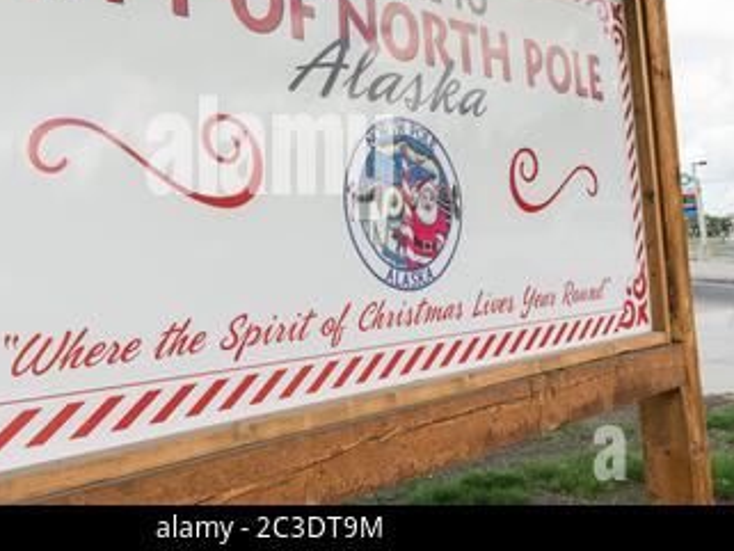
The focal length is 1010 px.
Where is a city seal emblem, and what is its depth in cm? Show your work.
Position in the image: (403, 204)
Endpoints: (394, 117), (415, 291)
Size in pixels = sqrt((415 - 394)^2 + (291 - 117)^2) = 175 px
Physical size ≈ 42.0 cm
Distance = focal length * physical size / size in pixels = 1010 * 42.0 / 175 = 242.4 cm
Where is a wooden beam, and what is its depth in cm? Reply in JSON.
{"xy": [399, 435], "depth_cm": 227.6}
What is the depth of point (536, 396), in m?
2.578
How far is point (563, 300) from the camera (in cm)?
276.3
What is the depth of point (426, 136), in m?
2.493
